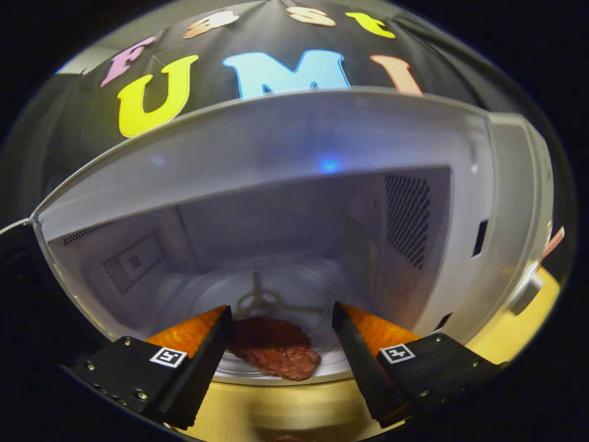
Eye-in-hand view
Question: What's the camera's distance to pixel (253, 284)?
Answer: Close to 0.252 meters.

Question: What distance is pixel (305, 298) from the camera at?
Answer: Around 0.217 meters.

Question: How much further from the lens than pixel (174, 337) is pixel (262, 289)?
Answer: Around 0.164 meters deeper.

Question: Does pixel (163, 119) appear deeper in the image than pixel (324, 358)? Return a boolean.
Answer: true

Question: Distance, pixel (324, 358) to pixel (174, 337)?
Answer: That's roughly 0.125 meters.

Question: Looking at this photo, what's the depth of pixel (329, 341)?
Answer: 0.153 meters.

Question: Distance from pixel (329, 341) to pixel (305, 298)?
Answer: I'd say 0.071 meters.

